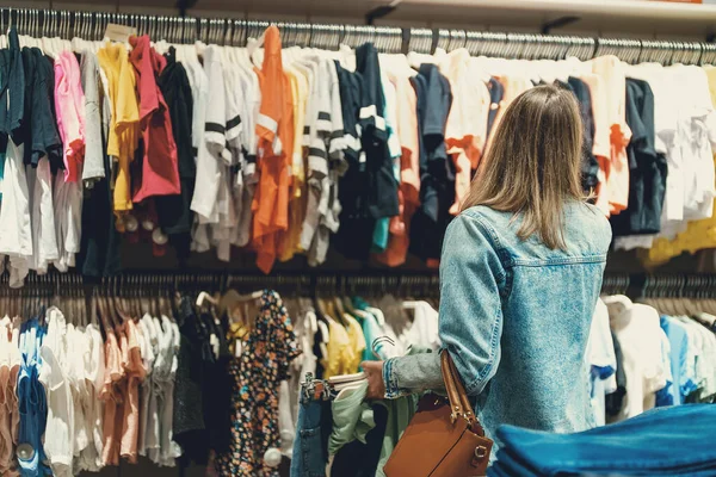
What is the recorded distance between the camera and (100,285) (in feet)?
11.9

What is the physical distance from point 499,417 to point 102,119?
1922 millimetres

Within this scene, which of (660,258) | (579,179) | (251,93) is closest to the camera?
(579,179)

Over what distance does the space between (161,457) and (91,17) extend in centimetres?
170

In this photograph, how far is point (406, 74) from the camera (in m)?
3.61

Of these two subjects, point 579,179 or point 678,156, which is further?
point 678,156

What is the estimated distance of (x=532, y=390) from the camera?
1956mm

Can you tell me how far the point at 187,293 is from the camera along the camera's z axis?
12.0 feet

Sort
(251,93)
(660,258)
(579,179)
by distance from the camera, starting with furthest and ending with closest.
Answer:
(660,258), (251,93), (579,179)

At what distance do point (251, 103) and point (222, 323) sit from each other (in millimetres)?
851

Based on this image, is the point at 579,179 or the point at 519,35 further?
the point at 519,35

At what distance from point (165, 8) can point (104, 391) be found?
1.65m

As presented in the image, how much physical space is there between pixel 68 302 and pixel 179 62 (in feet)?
3.44

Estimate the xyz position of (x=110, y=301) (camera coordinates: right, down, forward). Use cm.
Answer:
(-97, 24, 354)

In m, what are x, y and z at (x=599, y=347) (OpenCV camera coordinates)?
(0.93, 0.42, 3.50)

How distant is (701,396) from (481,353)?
225 cm

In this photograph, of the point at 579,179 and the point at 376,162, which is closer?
the point at 579,179

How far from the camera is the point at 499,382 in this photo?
2.00m

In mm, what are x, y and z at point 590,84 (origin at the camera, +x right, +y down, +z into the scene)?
(931, -620, 3635)

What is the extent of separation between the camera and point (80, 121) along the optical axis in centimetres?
315

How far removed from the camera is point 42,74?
3143 mm

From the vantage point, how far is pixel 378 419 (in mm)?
2723

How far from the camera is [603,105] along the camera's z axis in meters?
3.59
